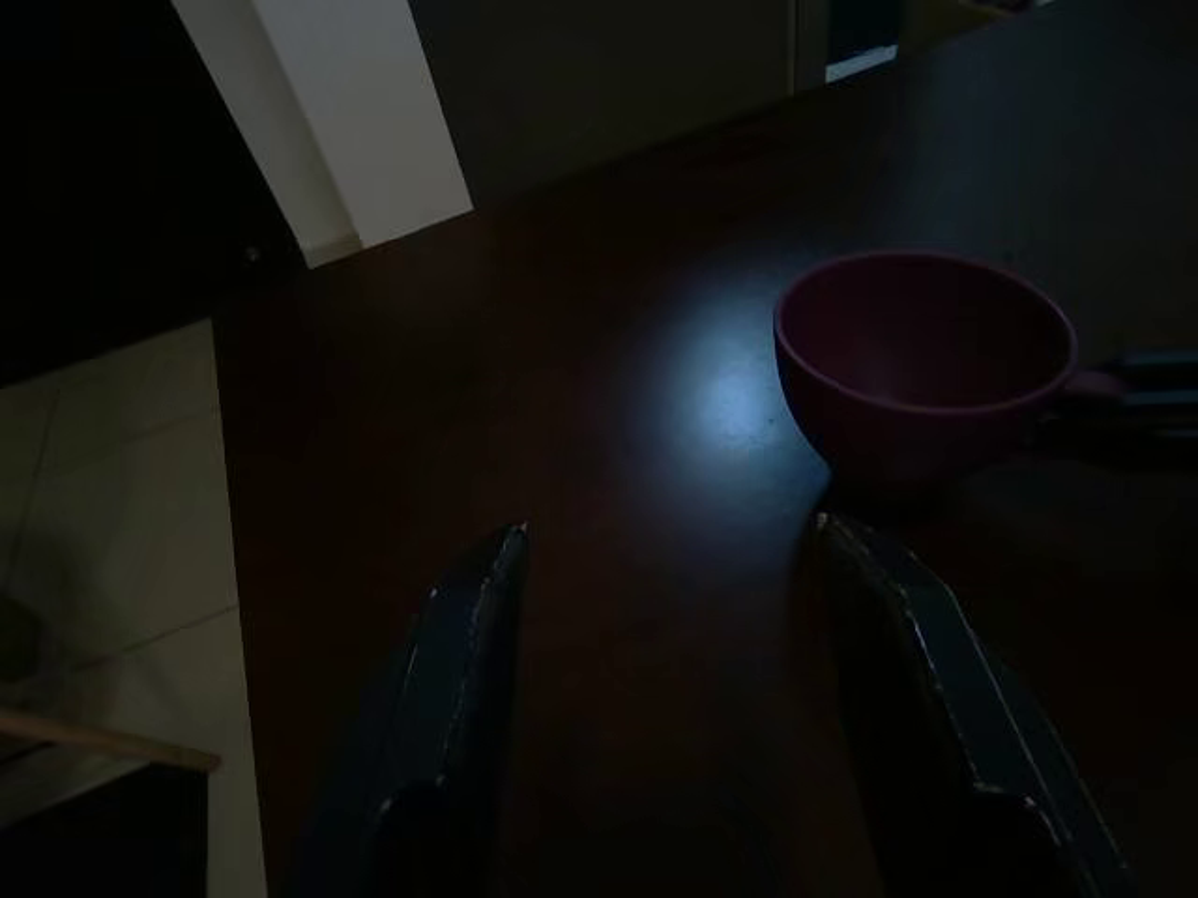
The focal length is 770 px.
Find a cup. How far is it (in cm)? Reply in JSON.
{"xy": [923, 356], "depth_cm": 29.6}
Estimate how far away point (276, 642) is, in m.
0.27
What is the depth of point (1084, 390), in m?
0.25
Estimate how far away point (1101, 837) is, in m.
0.06
